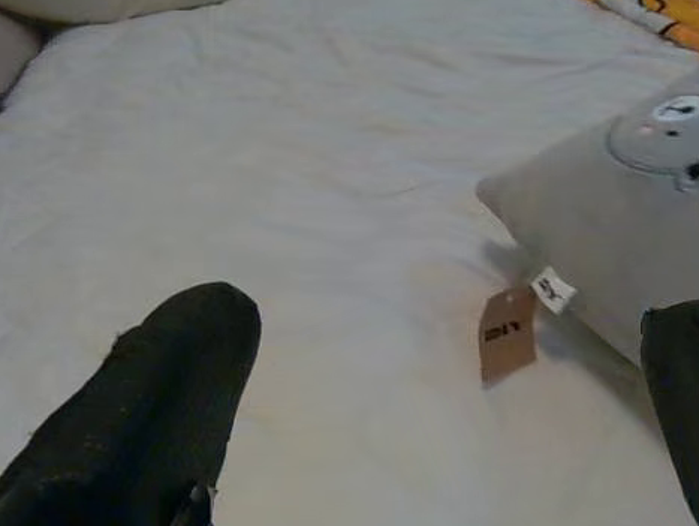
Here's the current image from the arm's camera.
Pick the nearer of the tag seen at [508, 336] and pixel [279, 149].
The tag seen at [508, 336]
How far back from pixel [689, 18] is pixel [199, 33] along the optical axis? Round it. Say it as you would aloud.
Twenty-five centimetres
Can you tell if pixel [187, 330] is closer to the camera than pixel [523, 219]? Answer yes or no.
Yes
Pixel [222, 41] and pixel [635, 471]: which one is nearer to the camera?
Pixel [635, 471]
